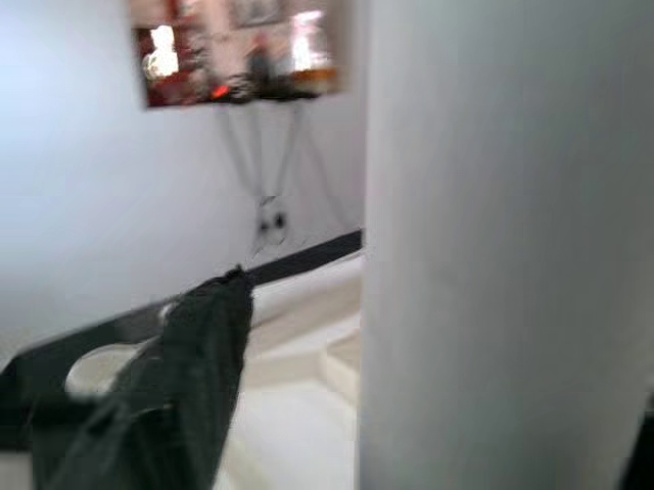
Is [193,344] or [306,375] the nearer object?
[193,344]

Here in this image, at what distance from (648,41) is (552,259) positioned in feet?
0.069

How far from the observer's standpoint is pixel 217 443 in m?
0.075

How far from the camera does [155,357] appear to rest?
0.070m

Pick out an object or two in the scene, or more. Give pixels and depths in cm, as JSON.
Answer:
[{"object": "leg", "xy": [501, 256], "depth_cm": 4.5}]

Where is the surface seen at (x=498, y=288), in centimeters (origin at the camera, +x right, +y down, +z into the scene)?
(1.9, 0.5, 4.6)

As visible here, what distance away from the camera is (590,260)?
0.043 meters

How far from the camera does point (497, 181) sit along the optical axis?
1.66 inches

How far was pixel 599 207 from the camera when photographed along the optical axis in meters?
0.041

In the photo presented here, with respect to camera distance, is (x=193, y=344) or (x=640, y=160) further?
(x=193, y=344)

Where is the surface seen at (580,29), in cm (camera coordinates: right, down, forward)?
(2.1, -1.8, 3.4)

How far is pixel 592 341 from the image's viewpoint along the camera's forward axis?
0.153 feet

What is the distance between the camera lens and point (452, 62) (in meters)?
0.040

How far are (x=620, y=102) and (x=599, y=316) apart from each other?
2.3 cm

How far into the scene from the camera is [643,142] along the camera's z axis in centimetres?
3.8

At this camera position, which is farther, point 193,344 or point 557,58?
point 193,344
